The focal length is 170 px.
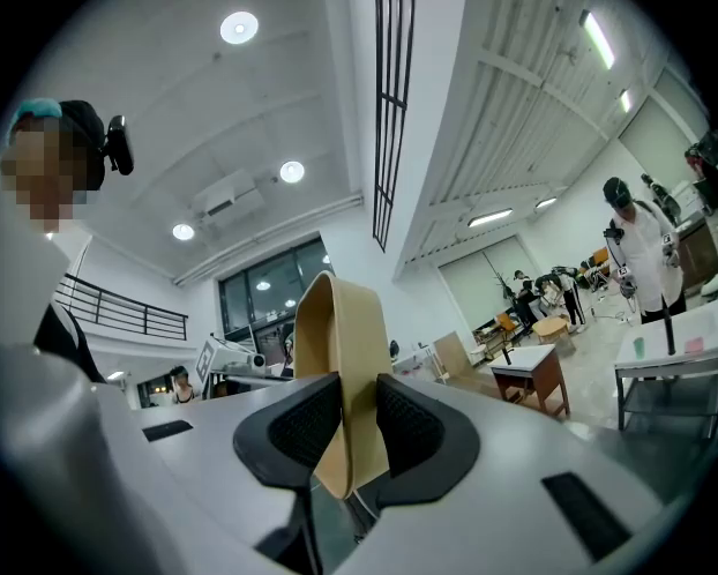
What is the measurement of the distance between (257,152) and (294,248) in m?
2.593

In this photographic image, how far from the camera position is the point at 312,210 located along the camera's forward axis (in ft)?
13.817

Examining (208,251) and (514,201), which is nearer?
(514,201)

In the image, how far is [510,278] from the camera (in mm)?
3812

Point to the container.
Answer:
(341, 338)

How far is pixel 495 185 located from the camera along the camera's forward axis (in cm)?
220.3

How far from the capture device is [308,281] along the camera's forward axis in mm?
4429

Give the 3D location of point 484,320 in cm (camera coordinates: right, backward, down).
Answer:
(298.5, -360.3, 78.2)

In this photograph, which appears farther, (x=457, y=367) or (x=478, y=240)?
(x=478, y=240)

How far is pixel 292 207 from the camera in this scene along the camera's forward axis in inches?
167.83

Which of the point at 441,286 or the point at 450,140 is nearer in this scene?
the point at 450,140

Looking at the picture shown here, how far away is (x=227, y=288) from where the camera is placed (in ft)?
14.581

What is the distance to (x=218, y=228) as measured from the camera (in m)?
3.677

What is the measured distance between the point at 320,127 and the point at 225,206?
2505mm

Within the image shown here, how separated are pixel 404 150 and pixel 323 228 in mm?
3379

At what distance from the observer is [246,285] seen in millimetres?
4439

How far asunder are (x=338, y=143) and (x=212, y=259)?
169.19 inches

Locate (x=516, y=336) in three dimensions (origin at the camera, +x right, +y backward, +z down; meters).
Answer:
(3.691, -3.180, 1.146)
